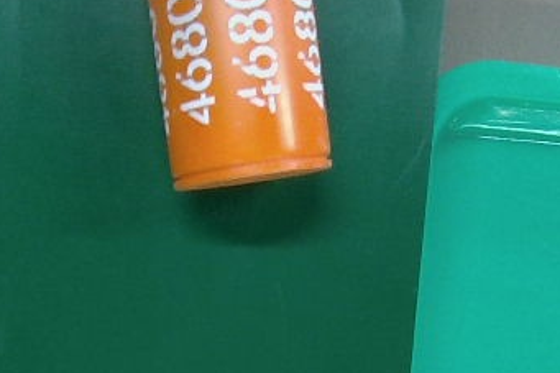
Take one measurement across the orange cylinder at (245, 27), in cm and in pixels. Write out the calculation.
True size ~ 4.4 cm
Opposite edges: (154, 39), (314, 19)
Size in the image = sqrt((314 - 154)**2 + (39 - 19)**2) = 161 px
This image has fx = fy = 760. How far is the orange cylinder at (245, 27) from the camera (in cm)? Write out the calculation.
Distance from the camera = focal length * true size / size in the image = 760 * 4.4 / 161 = 20.8 cm
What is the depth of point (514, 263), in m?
0.321
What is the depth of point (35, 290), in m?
0.230
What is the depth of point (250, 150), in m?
0.200
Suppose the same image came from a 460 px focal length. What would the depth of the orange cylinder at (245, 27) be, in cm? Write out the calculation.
Distance from the camera = focal length * true size / size in the image = 460 * 4.4 / 161 = 12.6 cm
